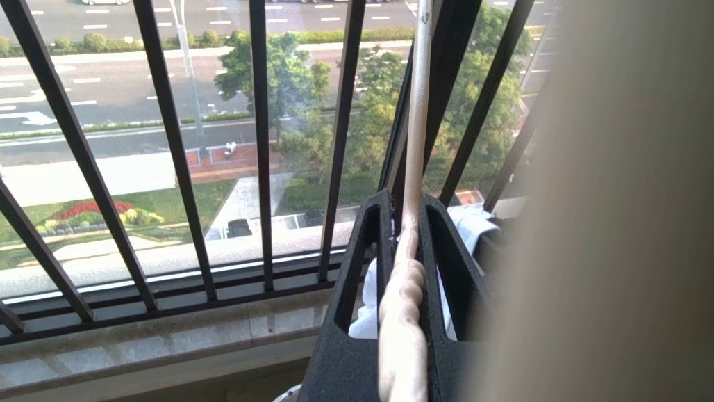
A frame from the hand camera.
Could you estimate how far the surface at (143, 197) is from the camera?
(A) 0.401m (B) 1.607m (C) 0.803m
(C)
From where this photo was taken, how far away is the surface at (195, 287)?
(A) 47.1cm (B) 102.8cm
(B)
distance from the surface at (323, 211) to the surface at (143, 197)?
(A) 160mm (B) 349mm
(B)
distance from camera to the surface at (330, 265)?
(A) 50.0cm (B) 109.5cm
(B)
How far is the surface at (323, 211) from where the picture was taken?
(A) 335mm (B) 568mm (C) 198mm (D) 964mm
(D)
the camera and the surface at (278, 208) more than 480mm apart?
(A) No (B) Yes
(B)
